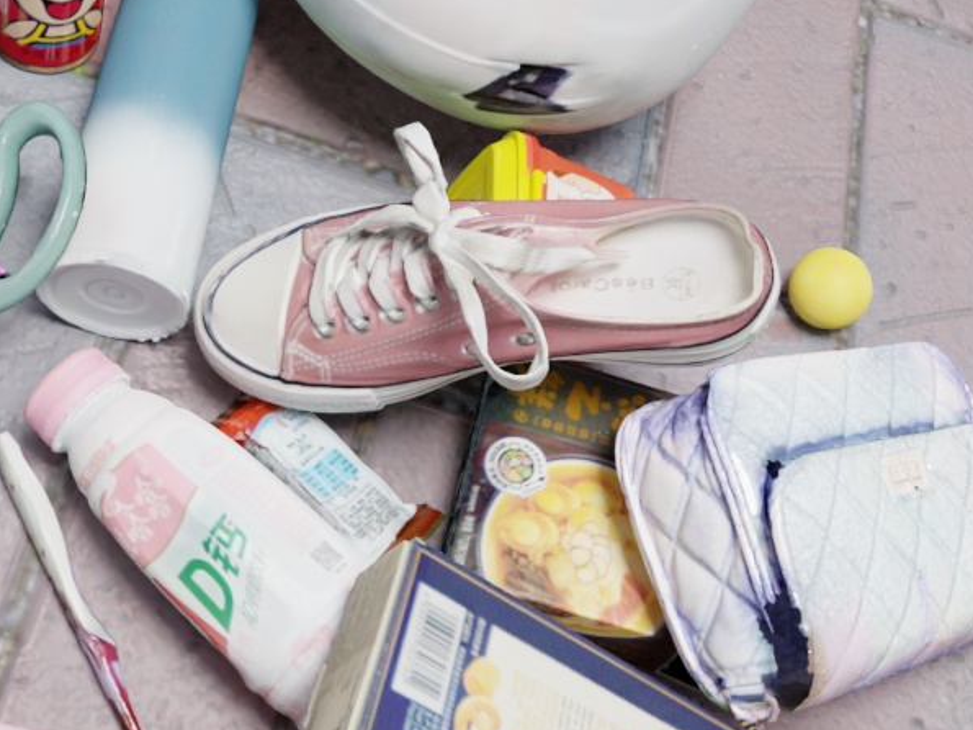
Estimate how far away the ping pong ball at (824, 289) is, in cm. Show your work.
Opposite edges: (785, 289), (874, 289)
Actual size ≈ 4.4 cm
Size in pixels = 874 - 785 = 89 px
Focal length ≈ 1500 px
Depth = focal length × actual size / size in pixels = 1500 × 4.4 / 89 = 74.2 cm
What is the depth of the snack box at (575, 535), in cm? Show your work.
Opposite edges: (598, 370), (600, 646)
Actual size ≈ 11.9 cm
Size in pixels = √((600 - 598)² + (646 - 370)²) = 276 px
Depth = focal length × actual size / size in pixels = 1500 × 11.9 / 276 = 64.7 cm
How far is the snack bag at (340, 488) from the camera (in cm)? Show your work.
Opposite edges: (240, 400), (422, 539)
Actual size ≈ 9.6 cm
Size in pixels = √((422 - 240)² + (539 - 400)²) = 229 px
Depth = focal length × actual size / size in pixels = 1500 × 9.6 / 229 = 62.9 cm
